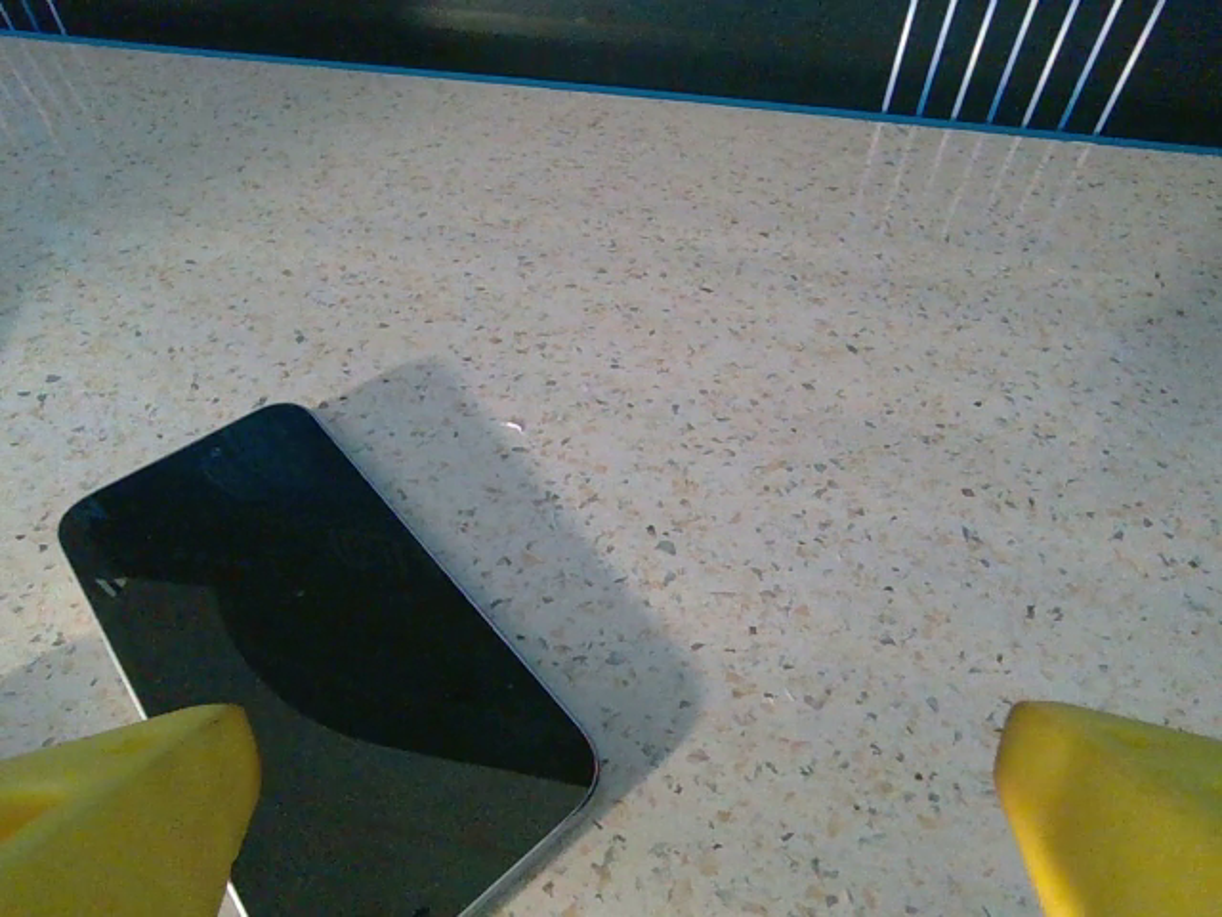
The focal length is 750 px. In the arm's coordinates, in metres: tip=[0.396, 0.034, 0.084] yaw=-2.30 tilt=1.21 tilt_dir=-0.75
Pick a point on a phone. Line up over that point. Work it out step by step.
Phone: at (249, 572)
Going straight down, the gripper lands at: (611, 896)
Gap right in the image ≈ -0.089 m
Gap up in the image ≈ 0.068 m
Image right, in the arm's axes = (cos(yaw), sin(yaw)) = (cos(-2.30), sin(-2.30)) = (-0.666, -0.746)
Image up, in the arm's axes = (-sin(yaw), cos(yaw)) = (0.746, -0.666)
Move = gap right × image right + gap up × image up = -0.089 × (-0.666, -0.746) + 0.068 × (0.746, -0.666) = (0.110, 0.021) m
Target = tip + move = (0.396, 0.034) + (0.110, 0.021) = (0.506, 0.055) m
Length of the move = √(0.110² + 0.021²) = 0.112 m
Lined up before the move (within 0.02 m)? 0.112 ≥ 0.02, so no
